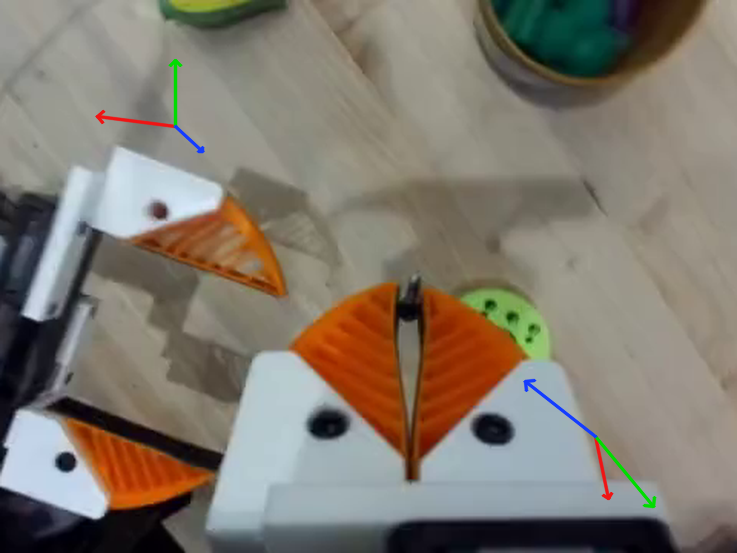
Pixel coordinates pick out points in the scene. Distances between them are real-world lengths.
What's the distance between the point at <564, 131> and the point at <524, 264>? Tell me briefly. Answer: Around 107 mm, point to point.
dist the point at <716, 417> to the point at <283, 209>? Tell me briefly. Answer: About 395 mm apart.
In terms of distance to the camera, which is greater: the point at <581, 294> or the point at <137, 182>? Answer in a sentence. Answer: The point at <581, 294> is deeper.
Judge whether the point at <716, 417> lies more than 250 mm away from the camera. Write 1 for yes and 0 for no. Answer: 1
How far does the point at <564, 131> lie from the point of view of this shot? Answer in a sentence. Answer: Its depth is about 420 mm.
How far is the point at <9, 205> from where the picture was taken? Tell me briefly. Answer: Close to 451 mm.
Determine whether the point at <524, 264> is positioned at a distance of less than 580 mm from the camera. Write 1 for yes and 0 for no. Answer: 1
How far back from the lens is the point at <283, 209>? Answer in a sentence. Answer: I'd say 442 mm.
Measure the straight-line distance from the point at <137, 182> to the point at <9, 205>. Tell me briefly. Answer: Roughly 255 mm in a straight line.
